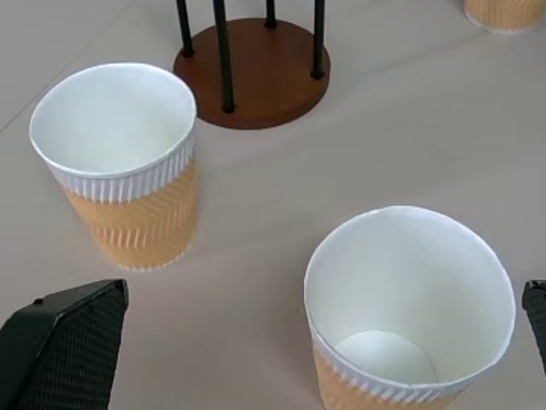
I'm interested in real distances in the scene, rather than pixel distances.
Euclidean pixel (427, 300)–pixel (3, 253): 0.23 m
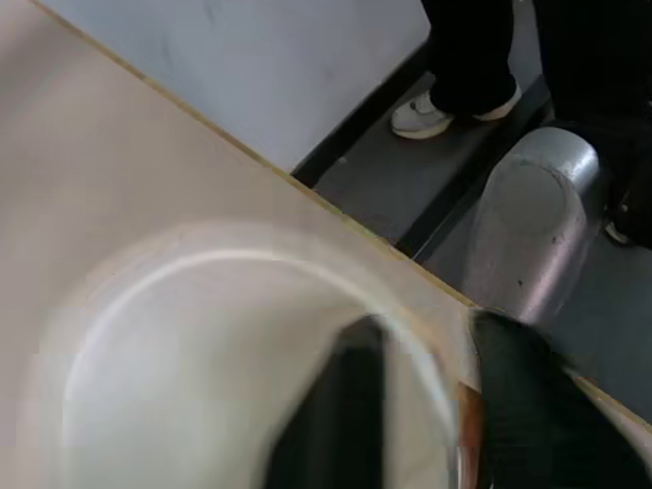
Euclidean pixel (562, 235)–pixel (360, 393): 0.36 m
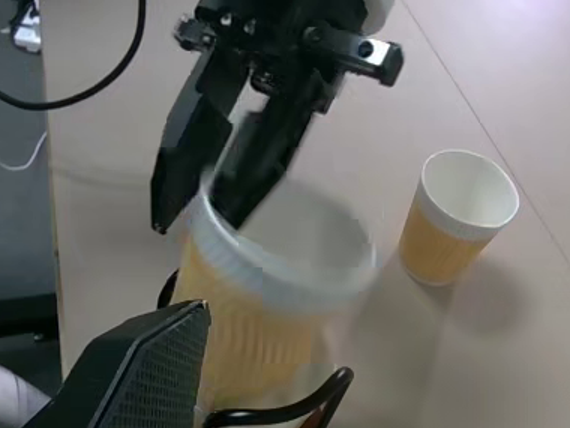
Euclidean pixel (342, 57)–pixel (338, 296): 0.08 m
